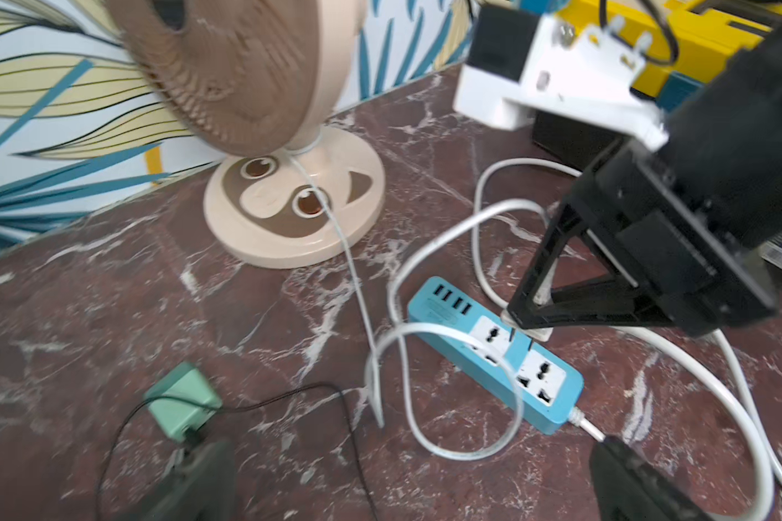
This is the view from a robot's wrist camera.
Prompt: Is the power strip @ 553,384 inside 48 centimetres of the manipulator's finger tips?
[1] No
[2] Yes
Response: 2

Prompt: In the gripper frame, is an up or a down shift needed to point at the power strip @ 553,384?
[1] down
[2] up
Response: 1

